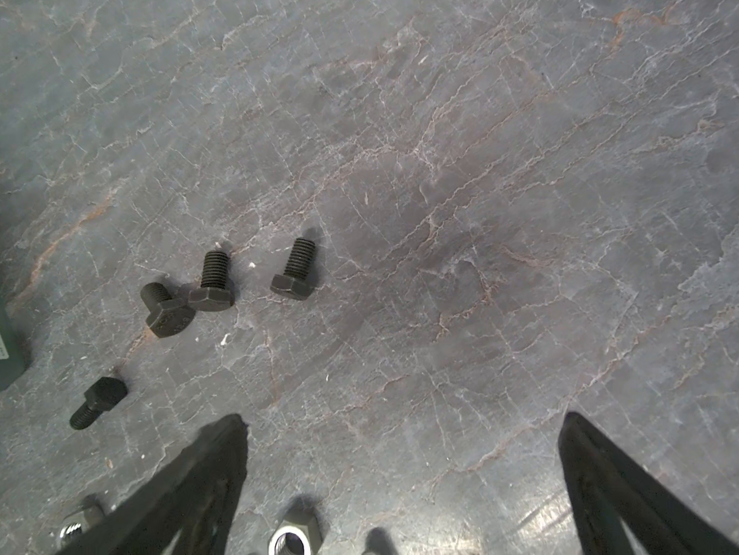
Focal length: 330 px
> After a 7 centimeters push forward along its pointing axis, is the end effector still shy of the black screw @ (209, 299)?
yes
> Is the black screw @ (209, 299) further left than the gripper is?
yes
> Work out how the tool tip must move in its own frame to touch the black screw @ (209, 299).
left 11.2 centimeters / down 2.3 centimeters / forward 10.0 centimeters
